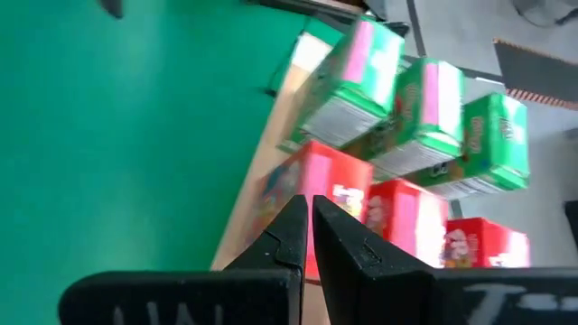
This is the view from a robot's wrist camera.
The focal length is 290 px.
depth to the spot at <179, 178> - 39.0 cm
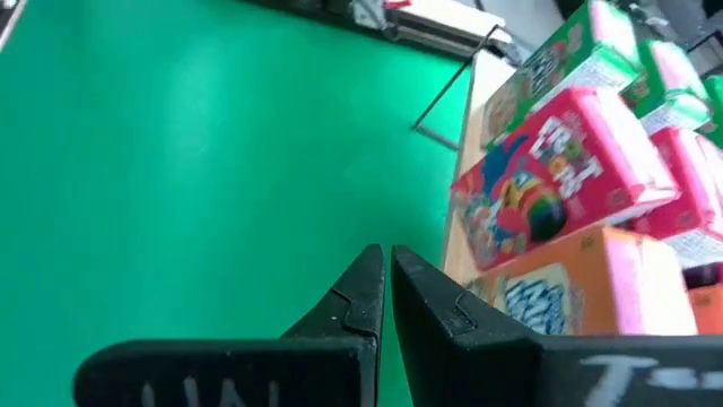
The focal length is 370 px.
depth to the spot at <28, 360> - 26.6 cm
